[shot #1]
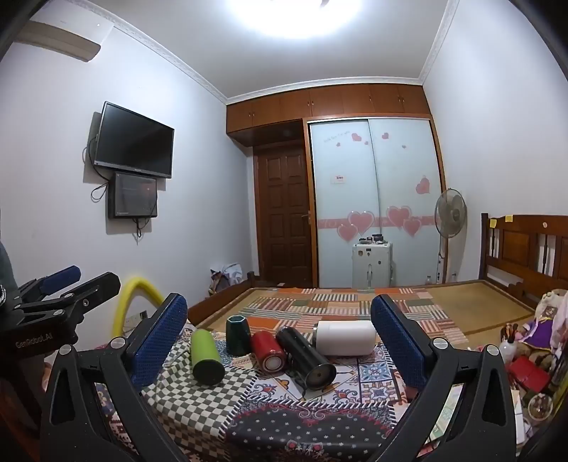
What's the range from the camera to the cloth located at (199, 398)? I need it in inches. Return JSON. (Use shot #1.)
{"estimate_in": 11.7}
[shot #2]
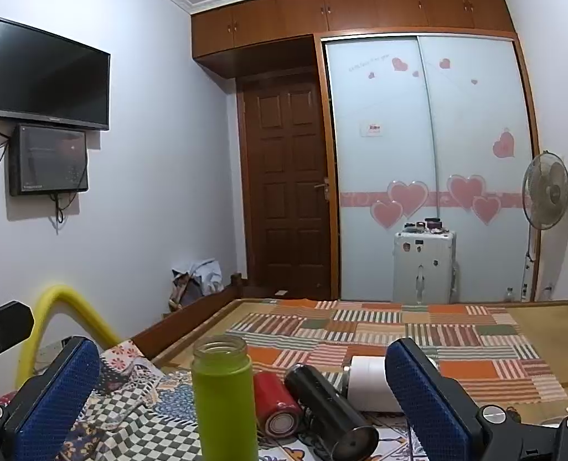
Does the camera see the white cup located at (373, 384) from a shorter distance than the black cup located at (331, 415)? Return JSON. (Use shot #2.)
{"estimate": false}
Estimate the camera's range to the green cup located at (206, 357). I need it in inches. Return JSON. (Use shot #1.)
{"estimate_in": 14.0}
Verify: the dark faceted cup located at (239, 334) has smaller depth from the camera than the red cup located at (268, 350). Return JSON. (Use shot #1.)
{"estimate": false}
